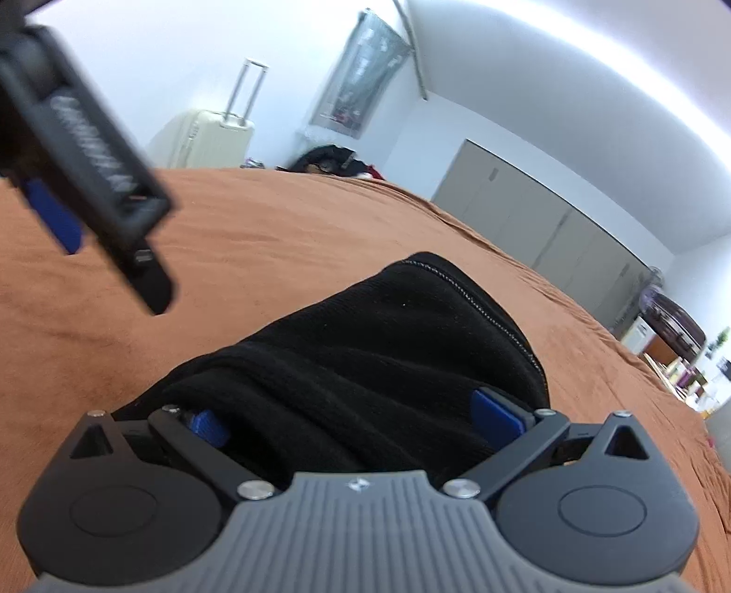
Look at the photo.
[request] Of the surface at x=594, y=84 and the surface at x=548, y=117, which one is farther from the camera? Use a full sentence.
[reply] Looking at the surface at x=548, y=117 and the surface at x=594, y=84, the one further back is the surface at x=548, y=117.
[request] Camera-to-surface at x=436, y=215 range? Measure in meters. No need to be exact. Use a full sentence.
[reply] Judging by eye, the surface at x=436, y=215 is 1.2 m from the camera.
[request] Give me the direct distance from the surface at x=566, y=129 to the surface at x=615, y=198. Measure in meters. No need to be exact. Use a full sentence.
[reply] distance from the surface at x=566, y=129 to the surface at x=615, y=198 is roughly 0.8 m
[request] what is distance of the surface at x=566, y=129 to the camera
Measure in meters. No need to be exact. Use a full sentence.
[reply] The surface at x=566, y=129 has a depth from the camera of 2.2 m.
[request] distance from camera to the surface at x=652, y=364? Measure in meters. No need to be exact. Use a full sentence.
[reply] Relative to the camera, the surface at x=652, y=364 sits at a depth of 1.5 m.
[request] Compared with the surface at x=615, y=198, is the surface at x=548, y=350 closer to the camera? (Y/N)
[reply] Y.
[request] Length of the straight line joining the surface at x=594, y=84 and the surface at x=652, y=364? Measure in meters. No need to be exact. Use a full sentence.
[reply] The distance of the surface at x=594, y=84 from the surface at x=652, y=364 is about 1.8 m.
[request] Compute the norm of the vector from the surface at x=548, y=350 to the surface at x=548, y=117. Measure in meters. No need to be exact. Use a full sentence.
[reply] The distance of the surface at x=548, y=350 from the surface at x=548, y=117 is about 2.5 m.
